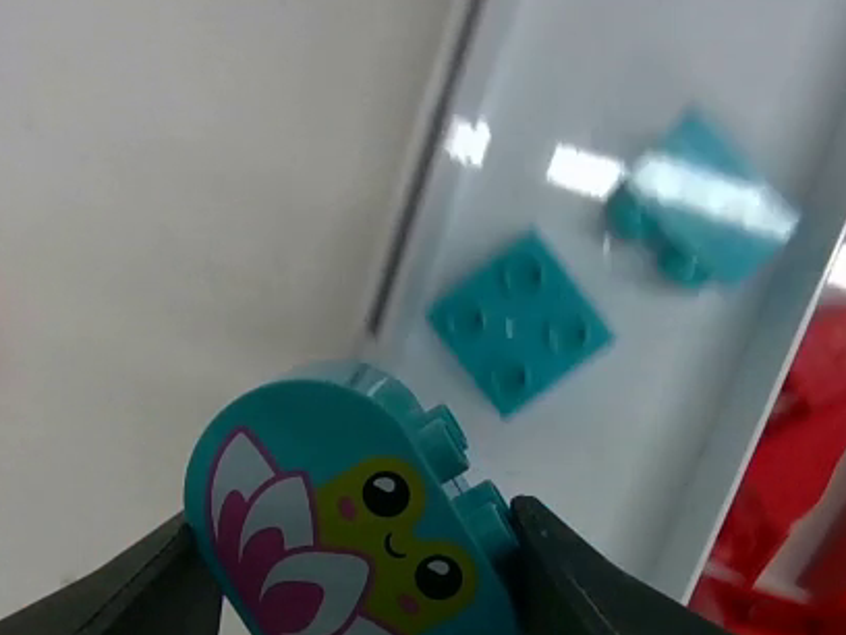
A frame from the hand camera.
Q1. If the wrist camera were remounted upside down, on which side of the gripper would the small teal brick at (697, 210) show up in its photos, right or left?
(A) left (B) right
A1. (A)

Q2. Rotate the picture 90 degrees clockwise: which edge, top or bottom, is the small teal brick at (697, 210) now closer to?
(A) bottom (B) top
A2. (A)

